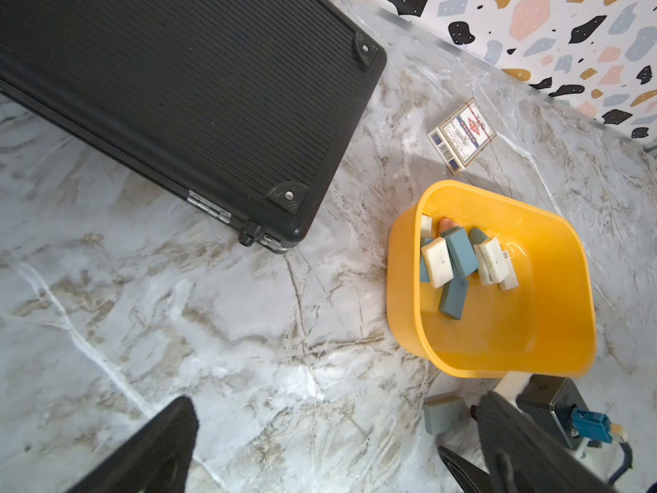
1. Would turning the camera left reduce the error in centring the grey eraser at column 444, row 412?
no
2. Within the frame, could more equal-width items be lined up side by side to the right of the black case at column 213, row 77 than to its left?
yes
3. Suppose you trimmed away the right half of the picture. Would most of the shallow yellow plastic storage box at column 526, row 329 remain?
no
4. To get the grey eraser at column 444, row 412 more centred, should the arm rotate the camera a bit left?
no
